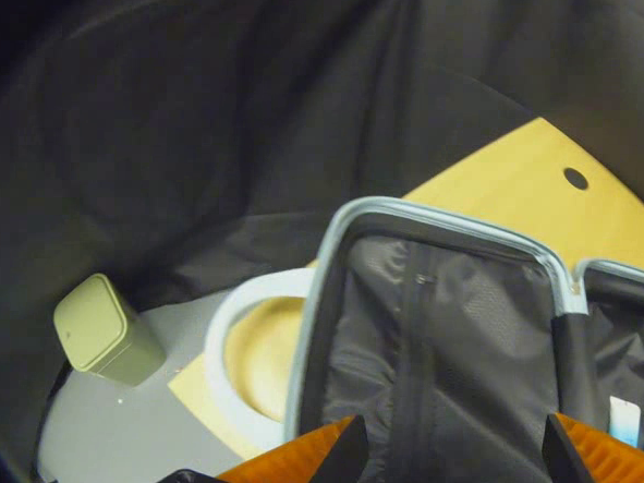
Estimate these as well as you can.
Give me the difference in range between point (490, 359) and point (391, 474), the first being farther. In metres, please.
0.037 m more distance.
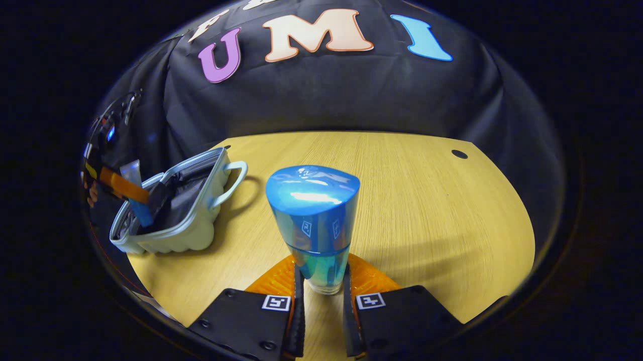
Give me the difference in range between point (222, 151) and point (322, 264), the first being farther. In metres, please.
0.272 m more distance.
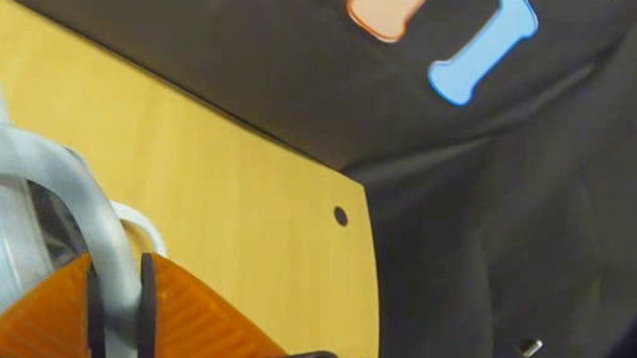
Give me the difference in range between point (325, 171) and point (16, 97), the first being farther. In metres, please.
0.539 m more distance.
